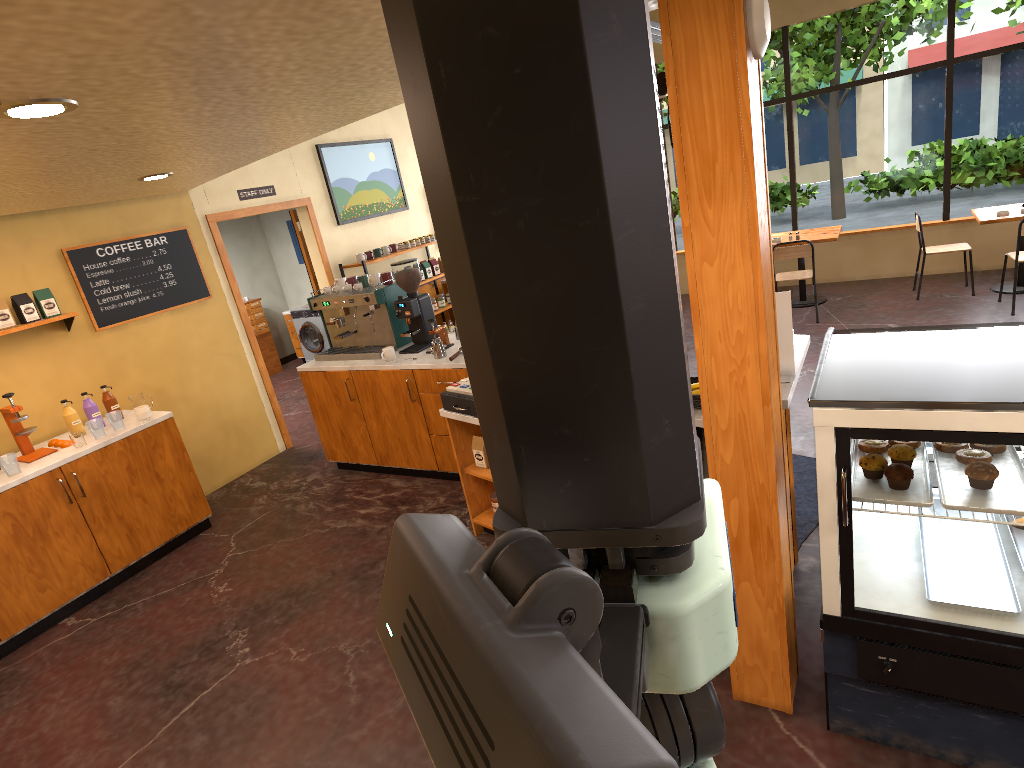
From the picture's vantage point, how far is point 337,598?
332.1cm

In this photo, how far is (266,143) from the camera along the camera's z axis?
3.154 m

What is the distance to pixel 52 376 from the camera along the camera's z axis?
4111 millimetres

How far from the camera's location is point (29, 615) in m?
3.456

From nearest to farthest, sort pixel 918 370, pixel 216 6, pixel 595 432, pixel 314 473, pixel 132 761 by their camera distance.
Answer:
pixel 595 432 → pixel 216 6 → pixel 918 370 → pixel 132 761 → pixel 314 473

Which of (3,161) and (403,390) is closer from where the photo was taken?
(3,161)

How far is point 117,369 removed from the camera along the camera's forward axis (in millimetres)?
4456

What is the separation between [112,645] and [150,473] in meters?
1.105

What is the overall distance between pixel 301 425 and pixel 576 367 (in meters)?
6.312

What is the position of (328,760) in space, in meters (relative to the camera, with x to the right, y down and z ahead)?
(-0.703, 1.442, 2.343)

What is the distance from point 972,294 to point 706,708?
6.989 meters

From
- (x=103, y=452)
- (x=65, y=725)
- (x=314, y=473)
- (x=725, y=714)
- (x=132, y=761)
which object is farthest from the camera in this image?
(x=314, y=473)

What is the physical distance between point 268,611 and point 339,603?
0.414m

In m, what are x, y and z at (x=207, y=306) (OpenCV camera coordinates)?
(-2.511, -0.639, 5.043)

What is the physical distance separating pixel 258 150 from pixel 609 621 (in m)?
3.595

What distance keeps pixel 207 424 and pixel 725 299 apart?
4584 mm

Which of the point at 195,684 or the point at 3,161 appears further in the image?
the point at 195,684

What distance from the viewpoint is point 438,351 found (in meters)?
4.021

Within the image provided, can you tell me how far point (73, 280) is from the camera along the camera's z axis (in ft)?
13.836

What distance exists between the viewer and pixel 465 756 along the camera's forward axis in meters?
0.249

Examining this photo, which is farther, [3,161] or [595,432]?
[3,161]

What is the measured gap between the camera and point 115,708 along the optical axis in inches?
112.26

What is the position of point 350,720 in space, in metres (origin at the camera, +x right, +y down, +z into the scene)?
(-0.662, 1.379, 2.506)
